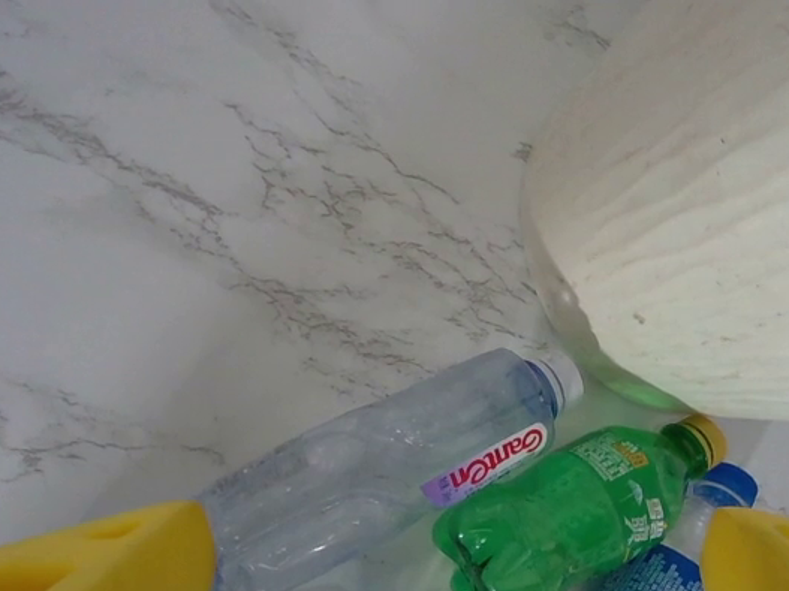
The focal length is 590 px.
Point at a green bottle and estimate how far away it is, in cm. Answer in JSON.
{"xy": [574, 521], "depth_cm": 25.3}
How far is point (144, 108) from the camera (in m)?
0.26
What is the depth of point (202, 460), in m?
0.25
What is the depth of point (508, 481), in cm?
27.0
